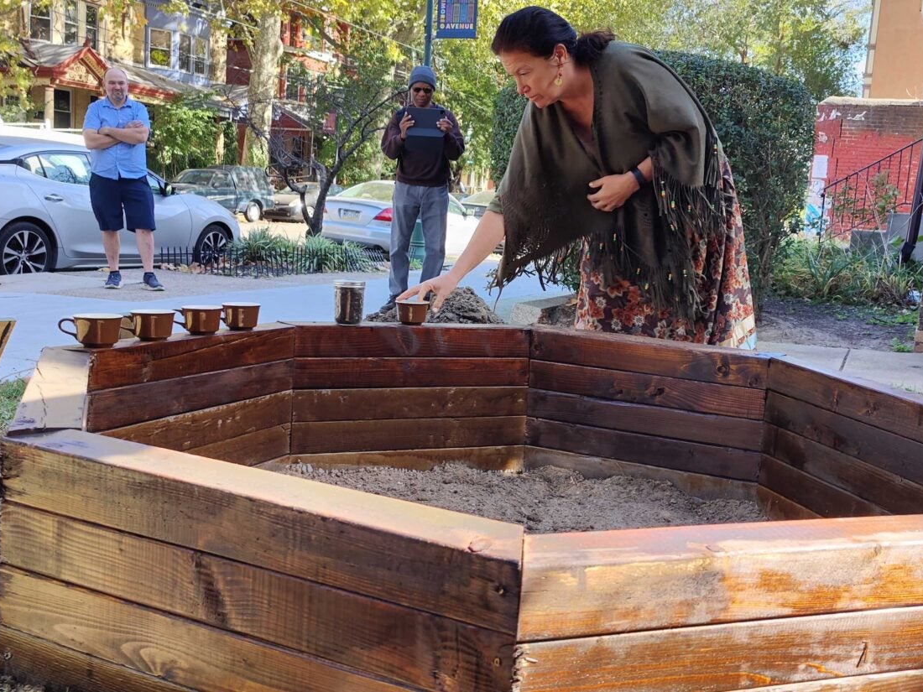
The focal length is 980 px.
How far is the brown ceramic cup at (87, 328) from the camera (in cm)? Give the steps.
Edge pixels: (58, 328), (123, 328)
Actual span ≈ 16.1 cm
Apparent span = 123 − 58 = 65 px
Depth = focal length × actual span / apparent span = 980 × 16.1 / 65 = 242.7 cm
